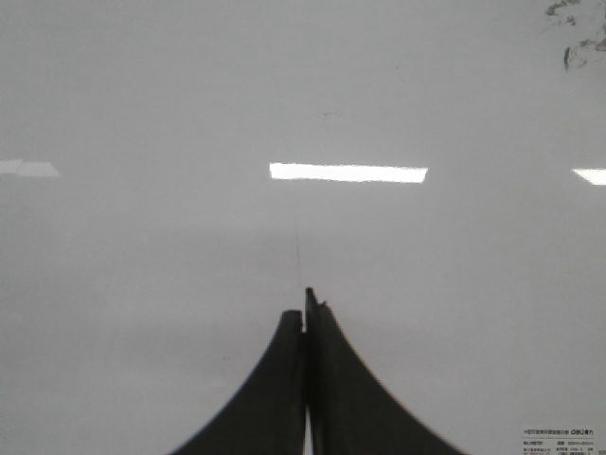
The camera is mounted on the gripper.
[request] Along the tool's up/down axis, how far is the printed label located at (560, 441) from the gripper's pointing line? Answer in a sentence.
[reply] That's 0.142 m down, gripper frame.
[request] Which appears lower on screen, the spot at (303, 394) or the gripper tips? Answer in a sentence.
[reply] The spot at (303, 394) is lower in the frame.
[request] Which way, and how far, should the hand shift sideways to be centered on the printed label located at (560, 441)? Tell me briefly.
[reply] Roughly 0.144 m right for the printed label located at (560, 441).
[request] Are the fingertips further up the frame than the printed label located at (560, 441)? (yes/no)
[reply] Yes.
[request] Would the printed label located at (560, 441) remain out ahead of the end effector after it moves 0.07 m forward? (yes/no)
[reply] Yes
